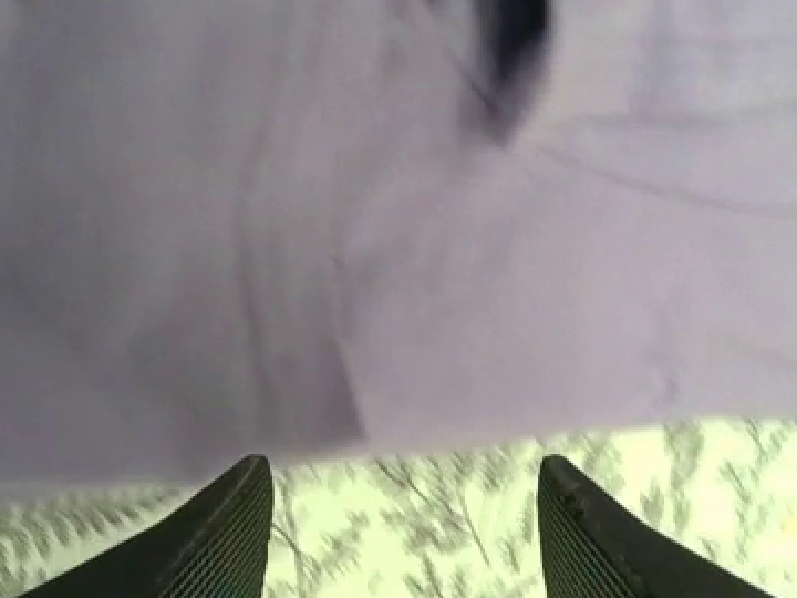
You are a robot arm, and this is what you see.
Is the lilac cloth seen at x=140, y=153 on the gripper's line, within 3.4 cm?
no

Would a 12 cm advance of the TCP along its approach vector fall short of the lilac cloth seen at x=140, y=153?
no

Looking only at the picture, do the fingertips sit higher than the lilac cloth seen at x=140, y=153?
no

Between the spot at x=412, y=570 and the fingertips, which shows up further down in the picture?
the spot at x=412, y=570

